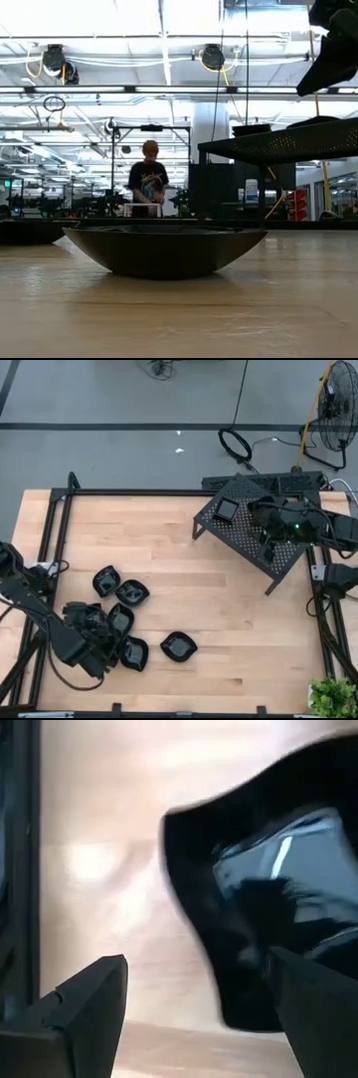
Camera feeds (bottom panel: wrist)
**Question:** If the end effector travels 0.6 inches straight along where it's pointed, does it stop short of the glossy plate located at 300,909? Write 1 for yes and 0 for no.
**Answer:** 1

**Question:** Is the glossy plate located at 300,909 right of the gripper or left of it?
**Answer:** right

